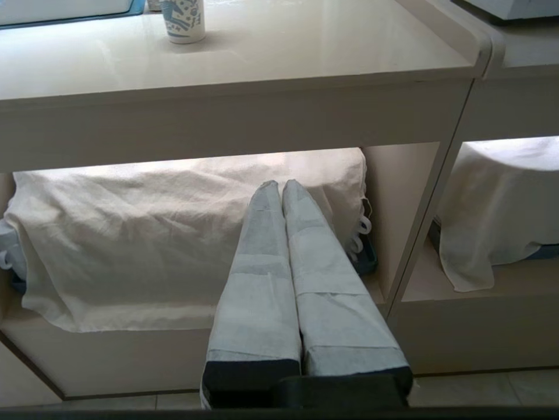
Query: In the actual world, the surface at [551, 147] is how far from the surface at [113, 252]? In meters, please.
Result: 0.886m
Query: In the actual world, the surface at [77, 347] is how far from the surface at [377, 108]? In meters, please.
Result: 0.787m
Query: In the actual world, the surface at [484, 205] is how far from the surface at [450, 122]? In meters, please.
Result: 0.351m
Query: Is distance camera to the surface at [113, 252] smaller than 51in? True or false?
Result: True
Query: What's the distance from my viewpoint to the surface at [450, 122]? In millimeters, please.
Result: Maybe 507mm.
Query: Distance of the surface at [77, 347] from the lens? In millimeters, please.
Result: It's 802mm away.
